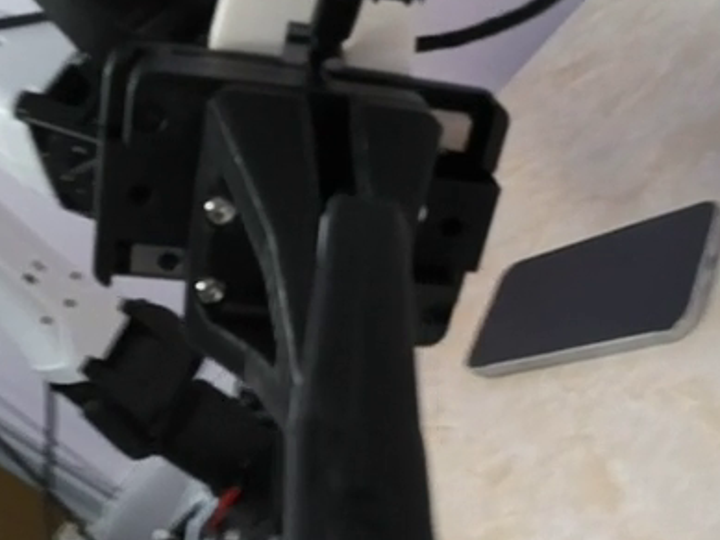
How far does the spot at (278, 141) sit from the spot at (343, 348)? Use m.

0.106

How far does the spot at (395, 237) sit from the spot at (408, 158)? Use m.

0.078

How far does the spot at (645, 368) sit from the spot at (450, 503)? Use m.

0.115

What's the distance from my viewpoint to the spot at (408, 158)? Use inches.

8.0

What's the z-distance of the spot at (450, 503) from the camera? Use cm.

43.0

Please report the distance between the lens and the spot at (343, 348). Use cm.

9.6

